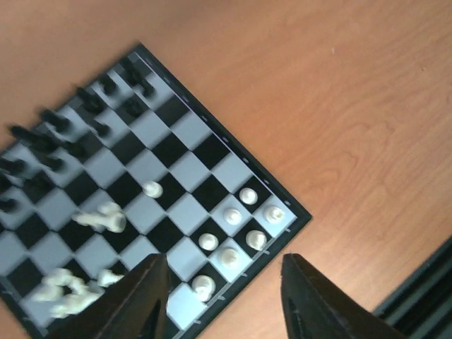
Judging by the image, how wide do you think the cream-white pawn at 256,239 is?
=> Approx. 2.0cm
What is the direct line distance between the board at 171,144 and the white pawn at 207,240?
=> Approx. 10.9cm
